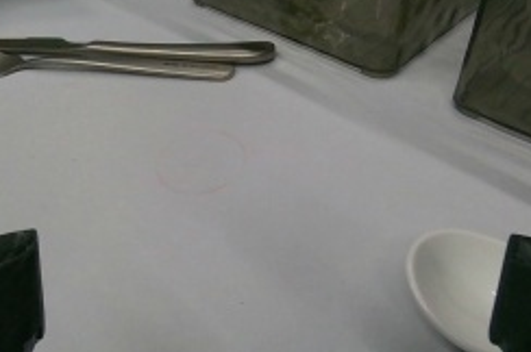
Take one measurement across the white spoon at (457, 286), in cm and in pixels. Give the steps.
Physical span ≈ 3.6 cm
Endpoints: (453, 232), (462, 349)
Span in pixels = √((462 - 453)² + (349 - 232)²) = 117 px
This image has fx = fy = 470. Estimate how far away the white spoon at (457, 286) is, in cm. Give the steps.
Depth = focal length · physical span / span in pixels = 470 · 3.6 / 117 = 14.5 cm
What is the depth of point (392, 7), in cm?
20.4
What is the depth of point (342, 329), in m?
0.148
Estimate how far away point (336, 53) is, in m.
0.237
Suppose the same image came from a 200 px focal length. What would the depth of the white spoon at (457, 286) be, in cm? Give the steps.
Depth = focal length · physical span / span in pixels = 200 · 3.6 / 117 = 6.2 cm
